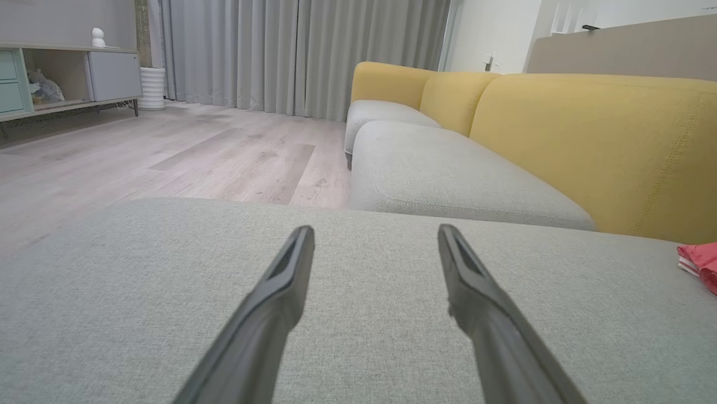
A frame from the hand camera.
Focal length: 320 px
Query: how far away is the surface at [508, 163] from the surface at [248, 95]
Result: The distance is about 326 cm.
Query: am i right that the surface at [412, 101] is further from camera than the surface at [413, 28]
(yes/no)
Result: No.
Query: Which would the camera see as farther away: the surface at [133, 370] or the surface at [248, 95]?
Result: That's the surface at [248, 95].
Query: Work out how far the surface at [106, 57] is from the camera's viewpoint.
Result: Depth: 215 cm.
Query: From where this photo was taken, how far away is the surface at [508, 163]?
Result: Maybe 104 cm.
Query: distance from camera to the surface at [526, 300]?
Result: Estimated at 29 cm.
Query: Report the point-to-point distance between the surface at [526, 300] and the surface at [133, 370].
Result: Best guess: 32 cm.
